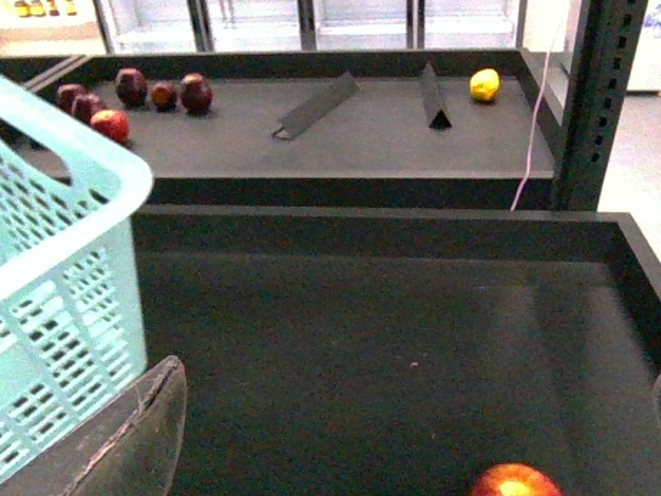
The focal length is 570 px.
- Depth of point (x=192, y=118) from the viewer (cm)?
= 135.5
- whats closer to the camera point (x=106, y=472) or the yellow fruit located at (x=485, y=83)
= point (x=106, y=472)
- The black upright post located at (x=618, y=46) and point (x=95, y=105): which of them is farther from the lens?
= point (x=95, y=105)
